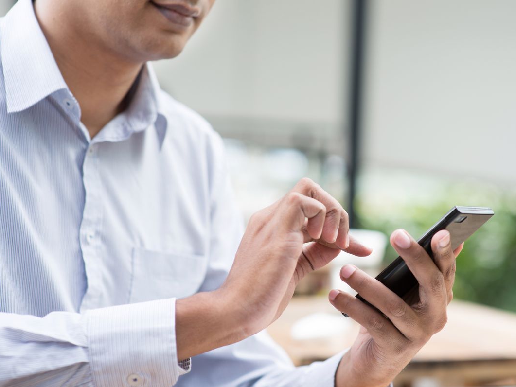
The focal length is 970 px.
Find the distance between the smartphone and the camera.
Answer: 72.3 cm.
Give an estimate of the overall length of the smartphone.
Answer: 13.0 cm.
